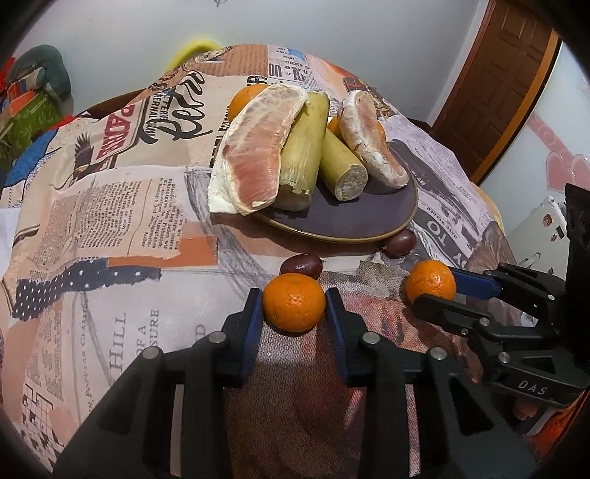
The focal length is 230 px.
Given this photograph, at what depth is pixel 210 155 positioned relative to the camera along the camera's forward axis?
19.1 cm

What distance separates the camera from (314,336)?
11.9 centimetres

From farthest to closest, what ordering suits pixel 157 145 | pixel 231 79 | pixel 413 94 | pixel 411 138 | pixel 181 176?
pixel 413 94 > pixel 231 79 > pixel 411 138 > pixel 157 145 > pixel 181 176

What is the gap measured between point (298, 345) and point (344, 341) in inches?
1.78

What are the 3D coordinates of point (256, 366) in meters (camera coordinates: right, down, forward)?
(-0.020, 0.067, 0.103)

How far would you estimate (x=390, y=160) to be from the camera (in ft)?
0.622

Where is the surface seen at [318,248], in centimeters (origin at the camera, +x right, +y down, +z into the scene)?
(1.6, 0.8, 15.9)

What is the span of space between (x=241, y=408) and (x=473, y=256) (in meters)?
0.238

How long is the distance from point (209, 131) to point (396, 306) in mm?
255

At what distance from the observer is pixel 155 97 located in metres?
0.249

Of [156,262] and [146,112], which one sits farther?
[146,112]

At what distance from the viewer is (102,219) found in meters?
0.127

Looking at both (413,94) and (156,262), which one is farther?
(413,94)

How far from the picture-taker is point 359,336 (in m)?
0.079

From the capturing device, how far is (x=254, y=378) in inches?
3.90

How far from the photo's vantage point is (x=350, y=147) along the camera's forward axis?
0.179 m

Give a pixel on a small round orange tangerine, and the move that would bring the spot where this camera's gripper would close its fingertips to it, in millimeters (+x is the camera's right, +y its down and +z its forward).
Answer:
(294, 303), offset (0, -3, -25)

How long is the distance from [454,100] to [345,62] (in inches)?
45.90
